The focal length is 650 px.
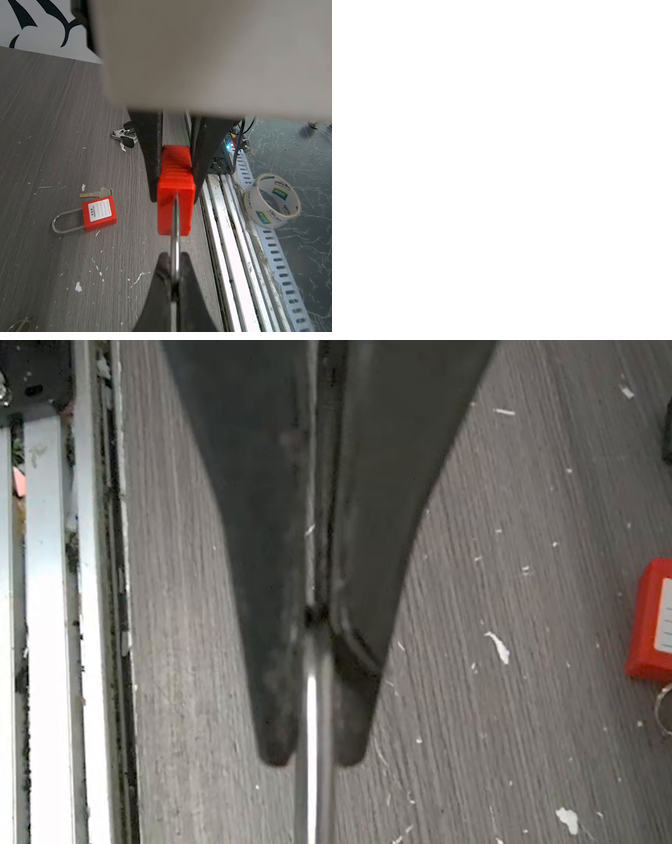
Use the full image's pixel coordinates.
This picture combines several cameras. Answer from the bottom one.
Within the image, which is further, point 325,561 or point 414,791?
point 414,791

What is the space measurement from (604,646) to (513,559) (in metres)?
0.055

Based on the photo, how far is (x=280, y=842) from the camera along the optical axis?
0.285 m

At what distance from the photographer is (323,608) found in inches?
3.14

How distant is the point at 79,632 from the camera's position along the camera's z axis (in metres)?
0.336

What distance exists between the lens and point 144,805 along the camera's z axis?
0.298 m

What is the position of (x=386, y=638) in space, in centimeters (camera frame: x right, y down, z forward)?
(0.6, 0.6, 8.1)

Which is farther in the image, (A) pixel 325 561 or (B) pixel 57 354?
(B) pixel 57 354

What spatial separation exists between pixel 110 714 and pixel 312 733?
264 millimetres

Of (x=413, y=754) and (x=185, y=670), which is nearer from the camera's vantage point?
(x=413, y=754)

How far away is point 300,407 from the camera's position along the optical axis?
2.64 inches

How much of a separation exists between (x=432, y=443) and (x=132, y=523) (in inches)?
11.90

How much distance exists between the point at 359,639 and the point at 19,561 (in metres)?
0.322

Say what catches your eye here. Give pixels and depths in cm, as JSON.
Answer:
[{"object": "steel shackle", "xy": [316, 780], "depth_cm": 7.8}]

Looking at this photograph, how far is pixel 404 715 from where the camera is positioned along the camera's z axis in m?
0.296

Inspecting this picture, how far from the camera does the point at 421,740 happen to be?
0.956ft

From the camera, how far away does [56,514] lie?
35.2 centimetres

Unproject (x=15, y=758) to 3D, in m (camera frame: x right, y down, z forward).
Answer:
(-0.159, 0.078, 0.312)
